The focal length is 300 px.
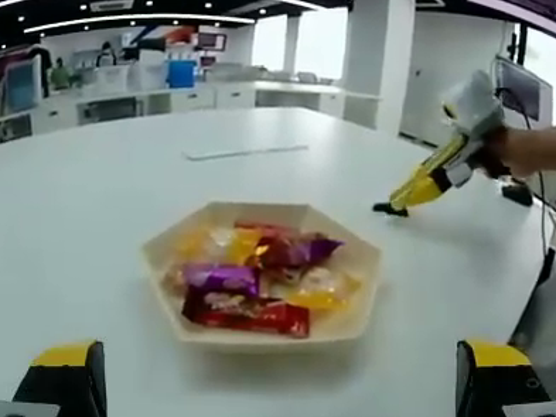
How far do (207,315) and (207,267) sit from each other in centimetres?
5.2

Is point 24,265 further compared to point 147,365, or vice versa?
point 24,265

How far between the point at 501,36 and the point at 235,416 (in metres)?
5.36

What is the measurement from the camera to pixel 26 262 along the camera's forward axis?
0.24 metres

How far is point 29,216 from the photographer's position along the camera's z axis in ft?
1.06

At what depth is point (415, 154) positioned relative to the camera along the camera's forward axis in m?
0.79

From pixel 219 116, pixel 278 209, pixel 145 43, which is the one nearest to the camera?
pixel 278 209

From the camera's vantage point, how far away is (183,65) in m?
2.29

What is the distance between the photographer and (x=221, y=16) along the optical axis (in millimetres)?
5754

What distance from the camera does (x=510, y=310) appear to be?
0.24m

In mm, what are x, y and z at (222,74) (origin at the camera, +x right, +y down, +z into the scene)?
(-776, -1900, 3880)

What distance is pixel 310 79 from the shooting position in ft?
14.62

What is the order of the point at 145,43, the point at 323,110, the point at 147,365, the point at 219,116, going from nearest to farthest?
the point at 147,365, the point at 219,116, the point at 323,110, the point at 145,43

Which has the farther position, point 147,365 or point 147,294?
point 147,294

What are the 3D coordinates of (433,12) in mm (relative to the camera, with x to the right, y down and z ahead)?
(2723, -3474, 3885)

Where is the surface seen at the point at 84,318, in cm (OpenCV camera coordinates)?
(-16.1, 9.0, 19.7)

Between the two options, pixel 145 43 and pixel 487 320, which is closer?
pixel 487 320

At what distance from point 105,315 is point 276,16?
695.4 cm

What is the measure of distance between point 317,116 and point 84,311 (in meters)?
1.14

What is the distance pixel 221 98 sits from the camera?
247.0 cm

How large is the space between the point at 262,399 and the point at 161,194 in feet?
1.11

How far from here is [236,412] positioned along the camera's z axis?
0.499 ft

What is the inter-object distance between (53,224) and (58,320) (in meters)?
0.19
